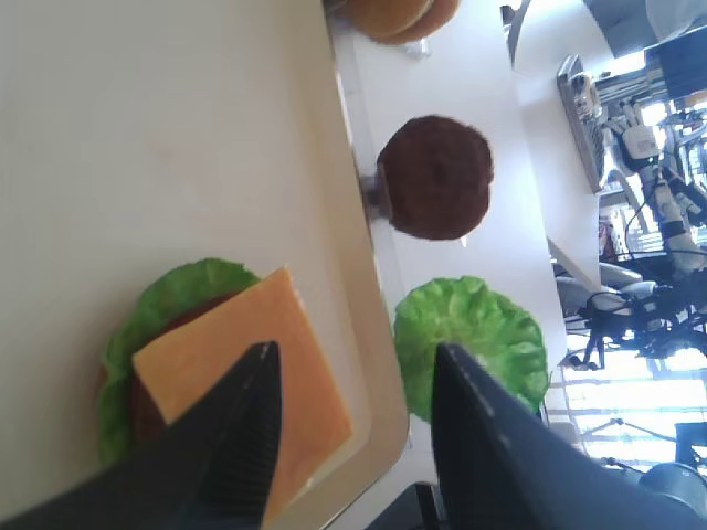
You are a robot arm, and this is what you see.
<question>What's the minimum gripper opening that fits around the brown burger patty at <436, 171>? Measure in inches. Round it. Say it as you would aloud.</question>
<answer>Three inches</answer>
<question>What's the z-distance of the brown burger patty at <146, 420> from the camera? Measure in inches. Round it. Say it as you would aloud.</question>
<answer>Eight inches</answer>
